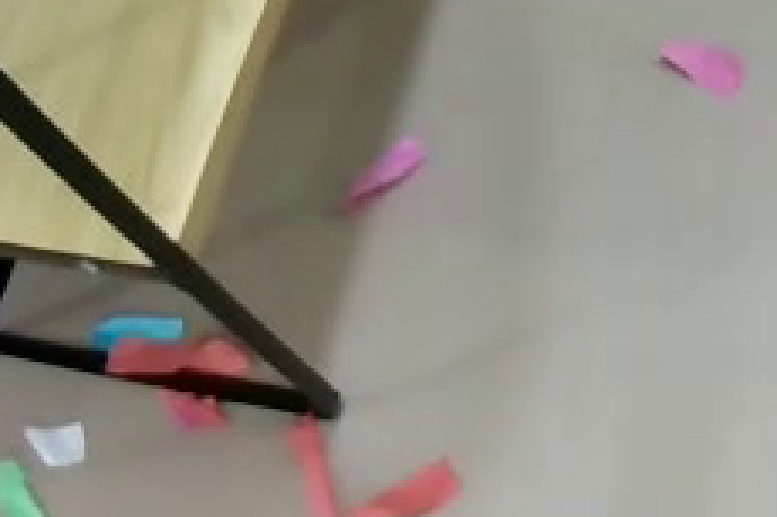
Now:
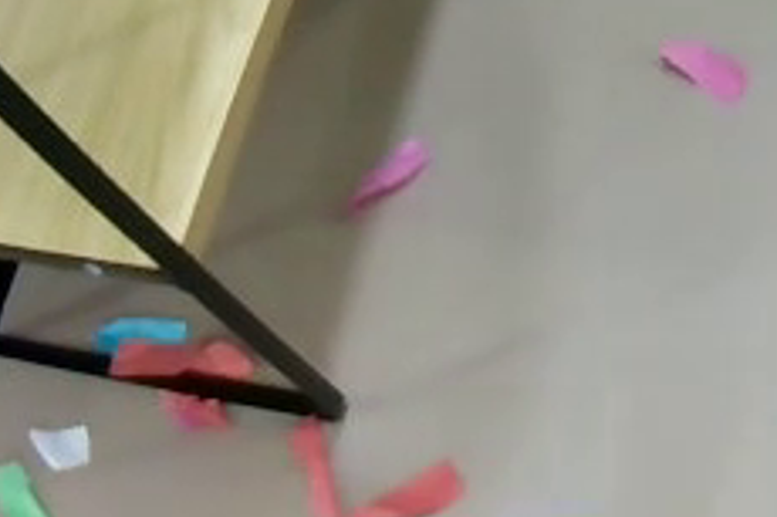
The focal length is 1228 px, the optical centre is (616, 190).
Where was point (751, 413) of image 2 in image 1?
[748, 412]
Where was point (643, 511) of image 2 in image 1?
[640, 510]
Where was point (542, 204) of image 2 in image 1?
[539, 202]
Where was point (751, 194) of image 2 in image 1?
[749, 192]
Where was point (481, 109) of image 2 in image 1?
[478, 107]
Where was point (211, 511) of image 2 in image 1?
[207, 509]
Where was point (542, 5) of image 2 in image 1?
[540, 2]
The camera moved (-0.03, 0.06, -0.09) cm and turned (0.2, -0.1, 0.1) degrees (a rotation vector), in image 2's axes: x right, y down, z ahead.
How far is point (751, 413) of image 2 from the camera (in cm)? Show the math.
Match in image 1: (748, 412)
Lens distortion: small
Without the rotation = (748, 412) rotated by (-0.2, 0.1, -0.1) degrees = (751, 416)
Shift in y = 416 - 413 = 3 px, too small to triangulate
Estimated depth ≈ 50.1 cm
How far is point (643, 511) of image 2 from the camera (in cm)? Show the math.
Match in image 1: (640, 510)
Lens distortion: too large to triangulate
Estimated depth ≈ 48.9 cm
